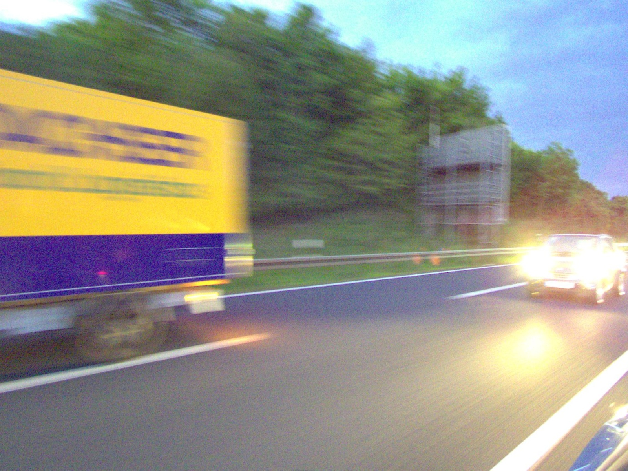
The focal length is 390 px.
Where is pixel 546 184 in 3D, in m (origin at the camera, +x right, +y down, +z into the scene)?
(22.53, -4.75, 38.23)

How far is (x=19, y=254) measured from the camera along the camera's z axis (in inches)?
145

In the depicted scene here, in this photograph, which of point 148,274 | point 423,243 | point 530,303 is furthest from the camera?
point 423,243

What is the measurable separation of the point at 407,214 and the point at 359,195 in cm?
541

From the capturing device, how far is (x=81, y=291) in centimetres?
406

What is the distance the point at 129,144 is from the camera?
4431mm

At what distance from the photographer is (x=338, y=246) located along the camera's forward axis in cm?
1835

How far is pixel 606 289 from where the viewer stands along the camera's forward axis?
8.69 m

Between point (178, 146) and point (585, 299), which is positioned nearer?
point (178, 146)

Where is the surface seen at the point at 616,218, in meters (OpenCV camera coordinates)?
(42.72, -2.25, 56.07)

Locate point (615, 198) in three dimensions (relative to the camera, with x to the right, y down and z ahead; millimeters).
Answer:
(45807, -5413, 60279)

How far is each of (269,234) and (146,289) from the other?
41.7ft

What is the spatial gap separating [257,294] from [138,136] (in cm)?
551

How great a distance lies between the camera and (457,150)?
79.5 ft

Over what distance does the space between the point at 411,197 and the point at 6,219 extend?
27273mm

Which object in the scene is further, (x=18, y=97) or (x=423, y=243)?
(x=423, y=243)

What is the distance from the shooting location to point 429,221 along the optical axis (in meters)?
28.3

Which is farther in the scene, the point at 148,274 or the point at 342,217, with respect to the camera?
the point at 342,217

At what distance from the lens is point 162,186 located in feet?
15.4

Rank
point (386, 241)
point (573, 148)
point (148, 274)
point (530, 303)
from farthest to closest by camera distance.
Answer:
point (573, 148) → point (386, 241) → point (530, 303) → point (148, 274)

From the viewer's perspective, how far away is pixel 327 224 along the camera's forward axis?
790 inches

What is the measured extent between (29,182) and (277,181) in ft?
48.9

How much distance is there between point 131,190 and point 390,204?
24.0 metres
